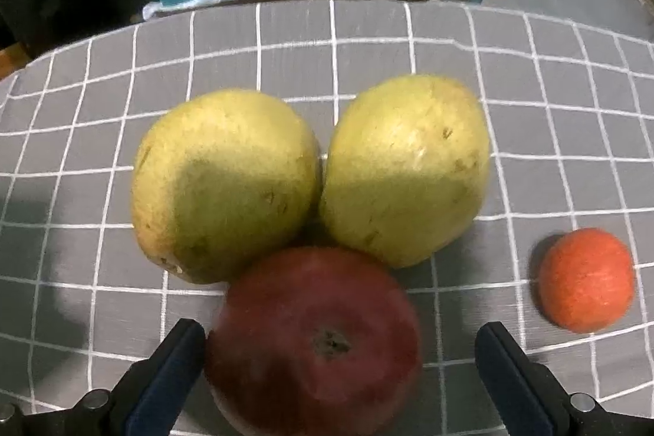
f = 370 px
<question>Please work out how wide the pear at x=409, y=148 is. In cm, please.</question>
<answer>About 5.7 cm.</answer>
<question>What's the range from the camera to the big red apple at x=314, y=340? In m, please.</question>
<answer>Around 0.090 m.</answer>
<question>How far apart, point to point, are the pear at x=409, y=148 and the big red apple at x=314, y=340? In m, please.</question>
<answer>About 0.062 m, straight-line.</answer>
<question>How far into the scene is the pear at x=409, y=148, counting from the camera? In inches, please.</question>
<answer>The depth is 4.2 in.</answer>
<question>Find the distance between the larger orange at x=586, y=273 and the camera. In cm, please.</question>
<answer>Close to 11.7 cm.</answer>
